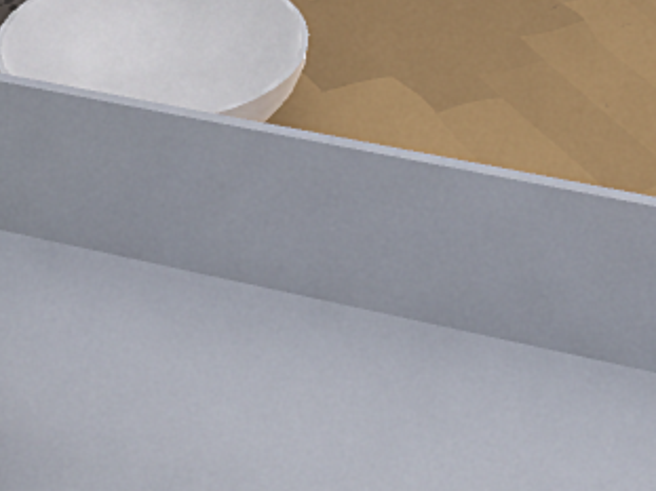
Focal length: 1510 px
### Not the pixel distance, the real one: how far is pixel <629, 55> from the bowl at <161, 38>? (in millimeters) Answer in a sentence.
The distance is about 223 mm.

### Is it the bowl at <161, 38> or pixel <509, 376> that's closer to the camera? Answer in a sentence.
Pixel <509, 376> is nearer.

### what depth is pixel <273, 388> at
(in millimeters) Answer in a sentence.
Pixel <273, 388> sits about 538 mm away.

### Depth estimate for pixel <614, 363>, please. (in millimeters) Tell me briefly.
Approximately 550 mm.

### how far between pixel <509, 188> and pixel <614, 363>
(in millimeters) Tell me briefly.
Estimated: 81 mm.

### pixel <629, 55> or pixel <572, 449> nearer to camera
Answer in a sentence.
That would be pixel <572, 449>.

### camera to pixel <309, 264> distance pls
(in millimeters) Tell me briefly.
569 mm, roughly.

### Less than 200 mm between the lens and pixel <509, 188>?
no

